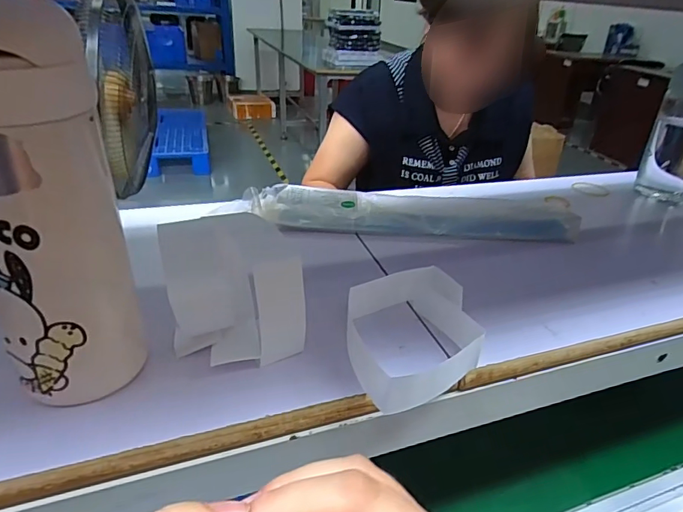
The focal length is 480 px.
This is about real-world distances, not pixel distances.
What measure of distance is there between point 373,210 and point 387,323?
16.3 centimetres

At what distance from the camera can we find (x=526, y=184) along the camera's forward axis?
1.988 feet

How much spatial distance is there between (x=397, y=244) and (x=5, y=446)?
0.31 m

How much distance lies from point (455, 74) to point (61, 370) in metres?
0.77

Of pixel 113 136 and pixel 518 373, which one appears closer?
pixel 518 373

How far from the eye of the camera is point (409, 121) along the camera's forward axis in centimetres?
92.3

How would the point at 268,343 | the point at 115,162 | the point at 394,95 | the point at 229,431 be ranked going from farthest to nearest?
the point at 115,162 → the point at 394,95 → the point at 268,343 → the point at 229,431

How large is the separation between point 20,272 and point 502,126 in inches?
35.40

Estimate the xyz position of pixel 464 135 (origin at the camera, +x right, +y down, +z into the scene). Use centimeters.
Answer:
(25.1, -24.6, 95.0)

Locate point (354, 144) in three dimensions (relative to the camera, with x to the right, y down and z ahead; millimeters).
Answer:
(28, -219, 933)

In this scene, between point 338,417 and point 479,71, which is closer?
point 338,417

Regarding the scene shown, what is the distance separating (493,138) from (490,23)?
254 millimetres

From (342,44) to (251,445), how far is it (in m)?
2.74

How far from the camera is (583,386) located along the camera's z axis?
350 millimetres

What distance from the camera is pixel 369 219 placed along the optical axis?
0.47m

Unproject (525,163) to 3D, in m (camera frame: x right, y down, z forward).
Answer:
(0.409, -0.204, 1.026)

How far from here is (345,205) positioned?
0.48 meters

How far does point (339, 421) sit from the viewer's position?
0.28 metres

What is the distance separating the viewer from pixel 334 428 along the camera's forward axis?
0.28m

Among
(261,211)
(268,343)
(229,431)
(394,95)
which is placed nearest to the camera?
(229,431)

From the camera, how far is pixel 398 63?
3.084ft

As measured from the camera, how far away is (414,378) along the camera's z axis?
26.0 centimetres

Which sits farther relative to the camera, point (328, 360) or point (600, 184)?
point (600, 184)
